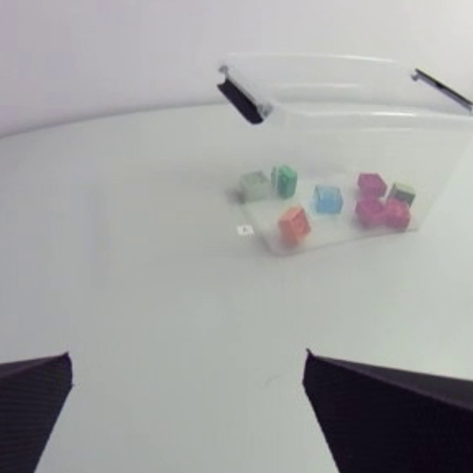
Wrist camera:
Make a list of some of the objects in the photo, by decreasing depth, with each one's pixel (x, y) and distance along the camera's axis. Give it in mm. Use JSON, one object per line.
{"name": "green cube", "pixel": [255, 186], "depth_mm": 454}
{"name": "red block", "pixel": [396, 212], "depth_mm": 390}
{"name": "pink cube", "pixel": [370, 212], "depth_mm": 381}
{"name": "pink cube", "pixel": [294, 225], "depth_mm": 380}
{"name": "green cube", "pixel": [401, 192], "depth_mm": 363}
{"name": "blue cube", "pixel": [327, 199], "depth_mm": 353}
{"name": "pink cube", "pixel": [370, 186], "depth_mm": 344}
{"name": "green cube", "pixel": [284, 179], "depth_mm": 322}

